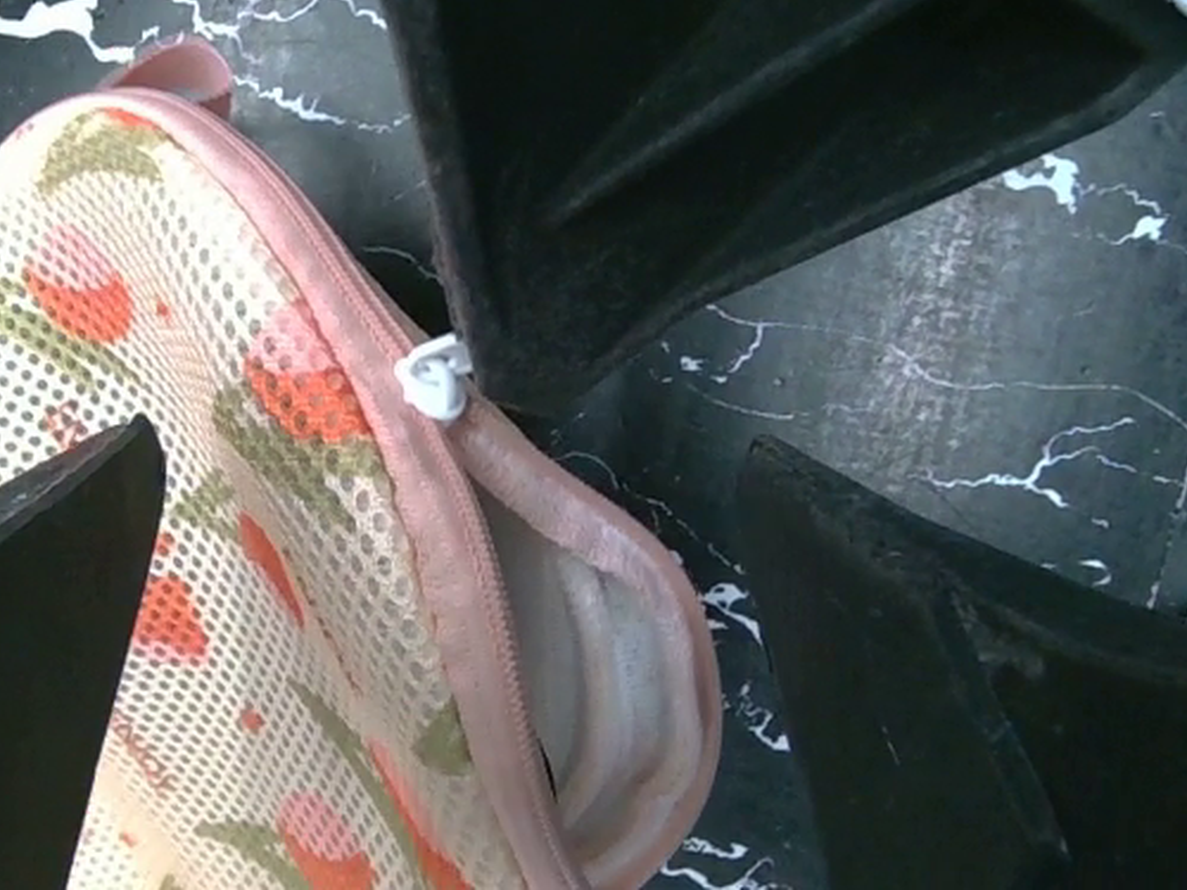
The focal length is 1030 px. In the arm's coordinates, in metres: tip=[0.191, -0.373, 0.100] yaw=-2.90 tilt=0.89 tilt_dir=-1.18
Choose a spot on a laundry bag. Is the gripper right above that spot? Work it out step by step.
Laundry bag: at (414, 713)
Going straight down, the gripper lands at: (442, 459)
Error right in the picture ≈ 0.001 m
Error up in the picture ≈ -0.028 m
Picture right, in the arm's axes = (cos(yaw), sin(yaw)) = (cos(-2.90), sin(-2.90)) = (-0.971, -0.239)
Picture up, in the arm's axes = (-sin(yaw), cos(yaw)) = (0.239, -0.971)
Move = error right * picture right + error up * picture up = 0.001 * (-0.971, -0.239) + (-0.028) * (0.239, -0.971) = (-0.008, 0.027) m
Goal = tip + move = (0.191, -0.373) + (-0.008, 0.027) = (0.183, -0.346) m
Length of the move = sqrt((-0.008)^2 + 0.027^2) = 0.028 m
Lined up (within 0.02 m)? 0.028 >= 0.02, so no
